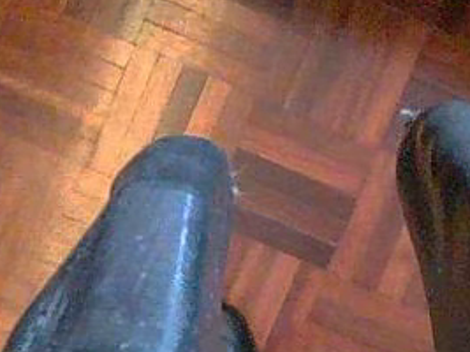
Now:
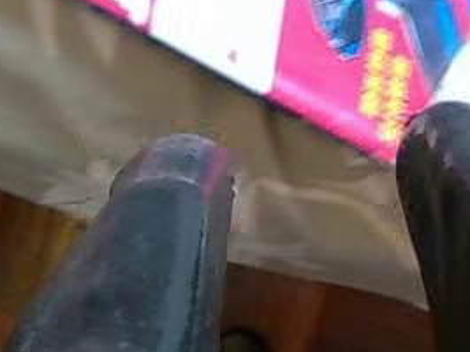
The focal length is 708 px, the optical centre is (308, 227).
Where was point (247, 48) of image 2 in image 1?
out of view
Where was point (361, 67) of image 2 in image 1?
out of view
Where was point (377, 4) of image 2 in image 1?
out of view
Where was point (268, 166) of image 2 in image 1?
out of view
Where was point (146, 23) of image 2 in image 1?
out of view
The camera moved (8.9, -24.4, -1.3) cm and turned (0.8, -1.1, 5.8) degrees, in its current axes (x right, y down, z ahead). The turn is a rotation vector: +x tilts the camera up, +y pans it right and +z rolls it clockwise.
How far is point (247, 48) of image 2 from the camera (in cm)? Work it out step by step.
Same point in image 1: out of view, so can't triangulate
Depth ≈ 24.2 cm
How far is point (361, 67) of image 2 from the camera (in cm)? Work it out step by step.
Same point in image 1: out of view, so can't triangulate
Depth ≈ 24.2 cm
